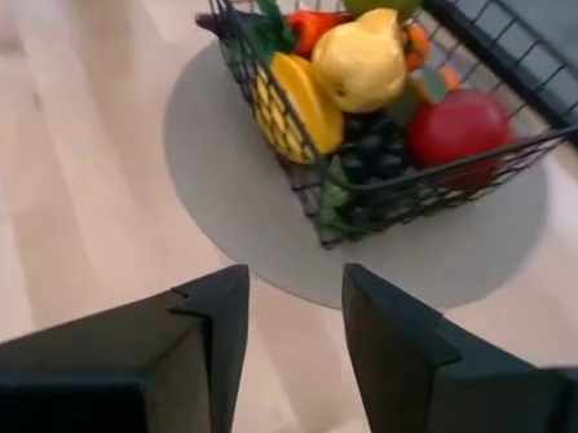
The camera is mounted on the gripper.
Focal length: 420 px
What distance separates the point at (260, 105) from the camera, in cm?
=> ~36.8 centimeters
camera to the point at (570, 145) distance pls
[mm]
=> ~460 millimeters
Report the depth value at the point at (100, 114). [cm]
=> ~38.1 centimeters
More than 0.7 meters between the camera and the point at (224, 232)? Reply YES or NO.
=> NO
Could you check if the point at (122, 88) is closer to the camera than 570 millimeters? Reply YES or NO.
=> YES
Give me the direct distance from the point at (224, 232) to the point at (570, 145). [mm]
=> ~382 millimeters
